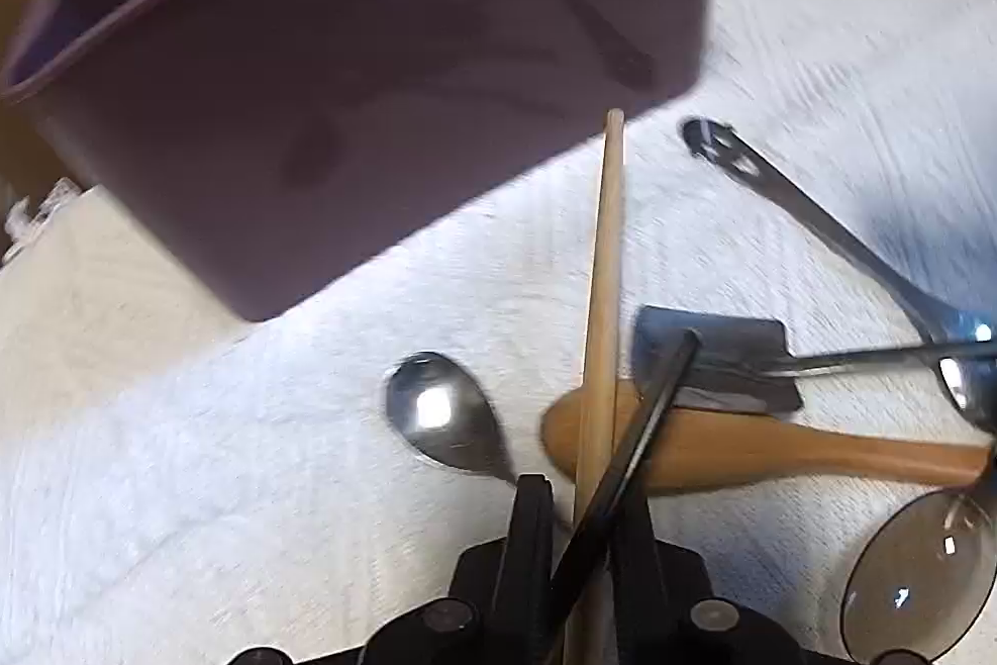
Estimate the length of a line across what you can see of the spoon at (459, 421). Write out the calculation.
True span ≈ 2.2 cm
Edge pixels: (424, 456), (486, 395)
Apparent span = √((486 - 424)² + (456 - 395)²) = 87 px
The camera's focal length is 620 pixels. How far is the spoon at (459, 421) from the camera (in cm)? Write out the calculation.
Distance = focal length × true span / apparent span = 620 × 2.2 / 87 = 15.7 cm
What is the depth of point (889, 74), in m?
0.204
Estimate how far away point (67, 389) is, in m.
0.166
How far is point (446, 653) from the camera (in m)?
0.071
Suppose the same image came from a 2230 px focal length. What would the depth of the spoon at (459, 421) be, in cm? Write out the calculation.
Distance = focal length × true span / apparent span = 2230 × 2.2 / 87 = 56.4 cm
